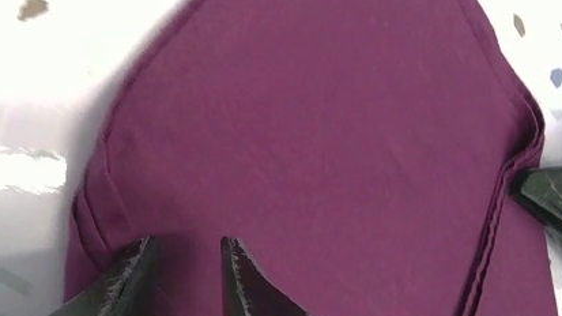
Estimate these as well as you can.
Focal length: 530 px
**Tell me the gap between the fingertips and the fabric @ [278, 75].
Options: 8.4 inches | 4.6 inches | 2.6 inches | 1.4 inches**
2.6 inches

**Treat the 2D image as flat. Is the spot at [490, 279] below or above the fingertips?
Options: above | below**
below

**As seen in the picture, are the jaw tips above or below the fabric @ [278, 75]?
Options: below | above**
below

